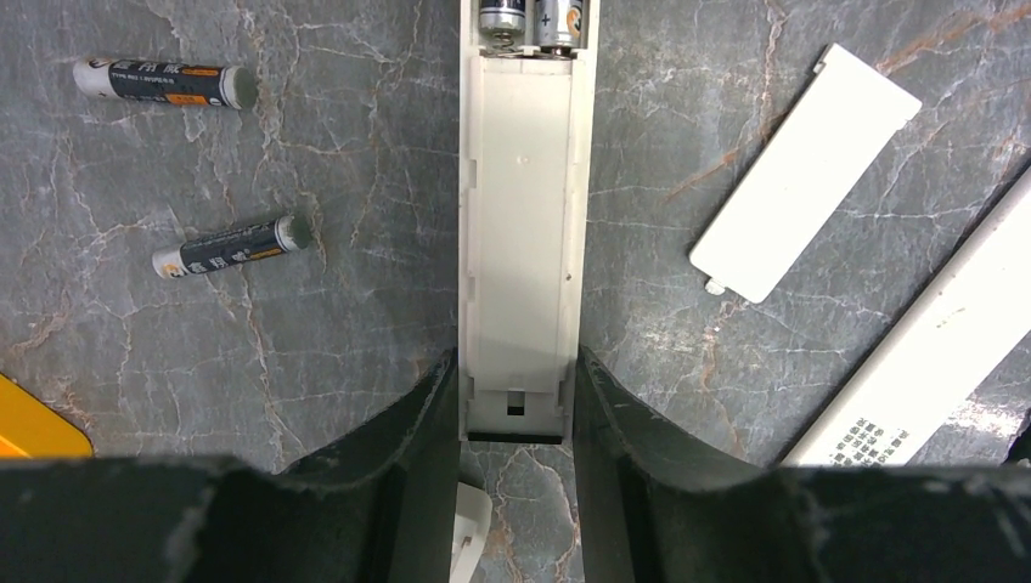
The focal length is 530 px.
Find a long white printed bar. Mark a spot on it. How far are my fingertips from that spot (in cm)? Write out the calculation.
Where the fingertips would meet: pixel (517, 359), depth ≈ 14.9 cm
Long white printed bar: pixel (857, 108), depth ≈ 12.6 cm
Forward = object depth - fingertip depth = 12.6 - 14.9 = -2.3 cm
Right of the fingertips ≈ 8.3 cm
Down from the fingertips ≈ -6.3 cm
Straight-line distance = √(forward² + right² + down²) = √((-2.3)² + 8.3² + (-6.3)²) = 10.7 cm
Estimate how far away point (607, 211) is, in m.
0.140
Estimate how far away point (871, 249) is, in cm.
13.8
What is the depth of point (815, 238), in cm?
13.8
